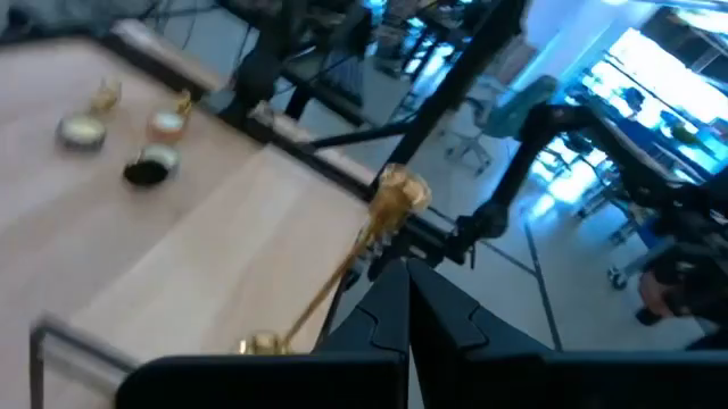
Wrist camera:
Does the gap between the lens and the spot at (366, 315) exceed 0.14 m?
no

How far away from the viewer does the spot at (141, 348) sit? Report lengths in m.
Depth: 0.303 m.

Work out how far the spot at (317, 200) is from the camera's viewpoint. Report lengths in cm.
The spot at (317, 200) sits about 56.9 cm away.

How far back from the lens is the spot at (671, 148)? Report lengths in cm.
Around 426.5 cm.

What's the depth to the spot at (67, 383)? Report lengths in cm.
It's about 27.9 cm away.

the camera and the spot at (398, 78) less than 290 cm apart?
yes

